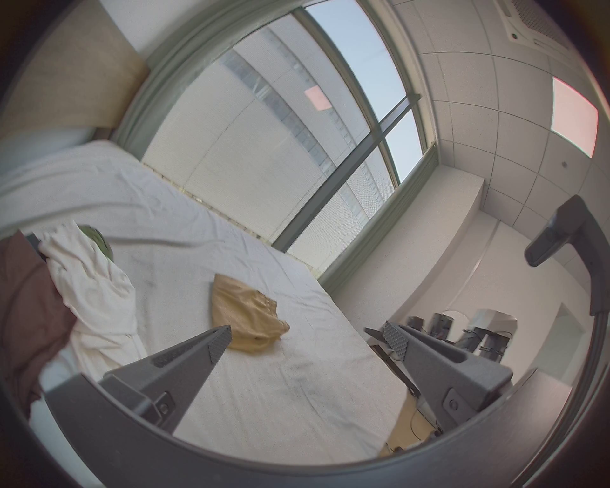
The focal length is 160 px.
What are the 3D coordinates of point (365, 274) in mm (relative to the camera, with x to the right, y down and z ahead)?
(812, 398, 2110)

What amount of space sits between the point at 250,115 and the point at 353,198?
1299 mm

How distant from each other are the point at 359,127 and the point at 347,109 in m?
0.239

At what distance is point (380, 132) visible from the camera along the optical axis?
147.8 centimetres

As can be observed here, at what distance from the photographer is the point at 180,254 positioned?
0.482 metres

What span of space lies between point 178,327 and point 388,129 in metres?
2.254

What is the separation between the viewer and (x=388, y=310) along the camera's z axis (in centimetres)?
179.1

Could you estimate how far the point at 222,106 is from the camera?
0.850 meters

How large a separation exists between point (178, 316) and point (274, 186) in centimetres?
123.3

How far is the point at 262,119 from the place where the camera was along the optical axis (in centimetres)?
102.6

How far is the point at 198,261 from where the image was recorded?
532 millimetres

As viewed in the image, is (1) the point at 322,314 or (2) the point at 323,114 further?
(2) the point at 323,114

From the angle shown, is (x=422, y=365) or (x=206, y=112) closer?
(x=422, y=365)

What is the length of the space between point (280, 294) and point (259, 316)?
36.2 centimetres

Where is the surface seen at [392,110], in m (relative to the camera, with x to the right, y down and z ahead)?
(1.057, -1.617, 1.491)

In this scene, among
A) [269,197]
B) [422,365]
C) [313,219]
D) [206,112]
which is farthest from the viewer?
[313,219]

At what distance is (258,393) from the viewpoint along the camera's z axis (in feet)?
0.969

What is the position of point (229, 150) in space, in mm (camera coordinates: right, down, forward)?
(-548, -685, 1034)

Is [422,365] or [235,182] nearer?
[422,365]

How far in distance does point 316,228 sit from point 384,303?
125.5cm

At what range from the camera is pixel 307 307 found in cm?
92.0

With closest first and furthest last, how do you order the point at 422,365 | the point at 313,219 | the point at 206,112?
1. the point at 422,365
2. the point at 206,112
3. the point at 313,219

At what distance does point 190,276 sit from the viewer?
1.471 ft
